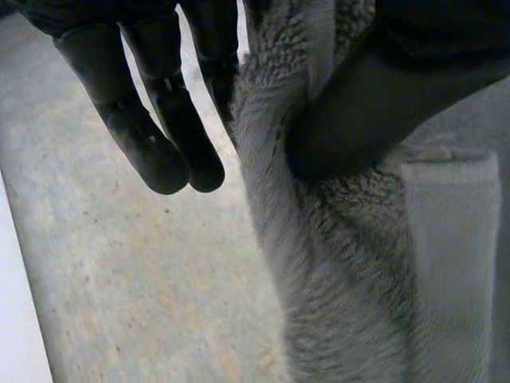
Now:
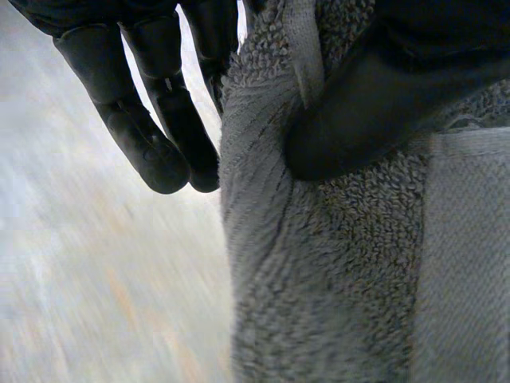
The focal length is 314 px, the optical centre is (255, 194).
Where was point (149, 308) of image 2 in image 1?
[189, 305]
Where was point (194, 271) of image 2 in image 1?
[230, 270]
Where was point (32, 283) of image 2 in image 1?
[83, 280]
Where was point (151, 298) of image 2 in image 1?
[190, 295]
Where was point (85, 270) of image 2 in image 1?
[129, 269]
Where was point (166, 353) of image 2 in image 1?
[206, 347]
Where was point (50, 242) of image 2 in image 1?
[97, 242]
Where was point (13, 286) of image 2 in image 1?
[68, 283]
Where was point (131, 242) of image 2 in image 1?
[169, 242]
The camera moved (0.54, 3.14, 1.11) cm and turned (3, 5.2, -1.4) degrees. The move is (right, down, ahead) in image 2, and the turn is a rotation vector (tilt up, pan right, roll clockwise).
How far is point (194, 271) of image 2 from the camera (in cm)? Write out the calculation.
In image 1: (230, 270)
Lens distortion: small
With the camera's turn undone = (230, 270) rotated by (-3, -5.2, 1.4) degrees = (198, 288)
Shift in y = 288 - 271 = 17 px
Pixels from centre = 288 - 194 = 94 px
Depth = (focal length · move down - pixels from centre · move ahead) / shift = (314 · 3.14 - 94 · 1.11) / 17 = (985.96 - 104.34) / 17 = 881.62 / 17 = 51.9 cm
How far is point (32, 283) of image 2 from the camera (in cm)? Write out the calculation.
In image 1: (83, 280)
Lens distortion: small
With the camera's turn undone = (83, 280) rotated by (-3, -5.2, 1.4) degrees = (38, 299)
Shift in y = 299 - 283 = 16 px
Pixels from centre = 299 - 194 = 105 px
Depth = (focal length · move down - pixels from centre · move ahead) / shift = (314 · 3.14 - 105 · 1.11) / 16 = (985.96 - 116.55) / 16 = 869.41 / 16 = 54.3 cm
